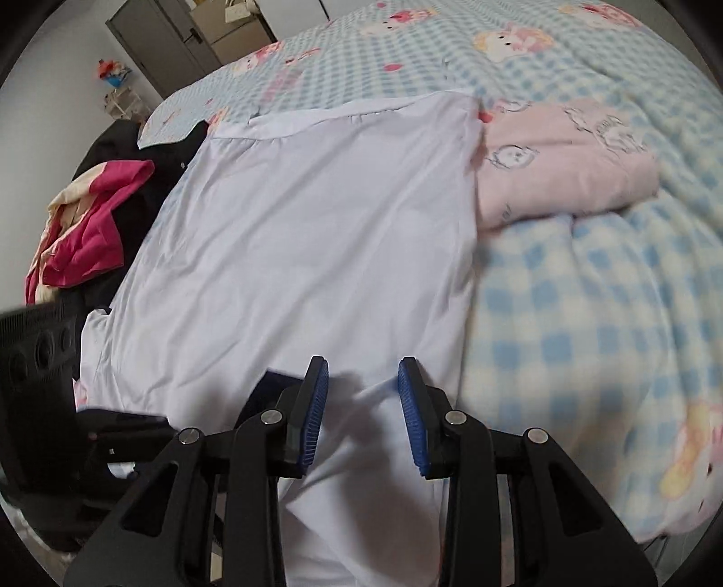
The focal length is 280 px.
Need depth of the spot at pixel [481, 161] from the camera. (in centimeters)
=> That's 17.8 centimeters.
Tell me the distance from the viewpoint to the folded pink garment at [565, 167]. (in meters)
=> I'd estimate 0.136 meters.
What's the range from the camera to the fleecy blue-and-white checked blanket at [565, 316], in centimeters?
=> Somewhere near 10.4 centimeters.
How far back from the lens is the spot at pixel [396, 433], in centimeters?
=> It's 11.5 centimeters away.
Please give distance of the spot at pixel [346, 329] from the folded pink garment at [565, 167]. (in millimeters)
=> I get 183 millimeters.
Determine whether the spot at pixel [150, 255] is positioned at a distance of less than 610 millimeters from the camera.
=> yes
